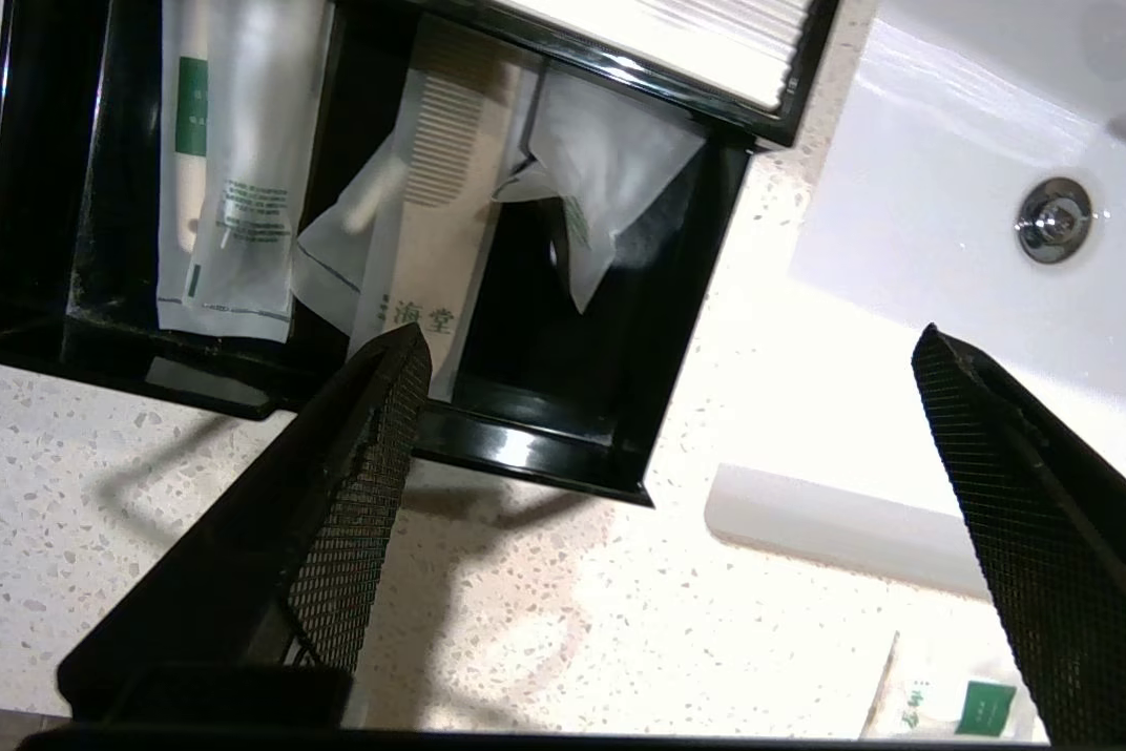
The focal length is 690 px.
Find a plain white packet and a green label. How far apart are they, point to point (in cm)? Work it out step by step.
Plain white packet: at (269, 33), depth ~ 20.6 cm
Green label: at (190, 122), depth ~ 20.7 cm
Difference in the image plane ~ 3.6 cm
Depth difference = 20.7 - 20.6 = 0.1 cm
Distance = sqrt(difference in the image plane**2 + depth difference**2) = sqrt(3.6**2 + 0.1**2) = 3.6 cm
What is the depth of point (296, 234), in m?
0.232
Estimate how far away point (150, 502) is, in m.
0.257
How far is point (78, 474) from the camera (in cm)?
25.1
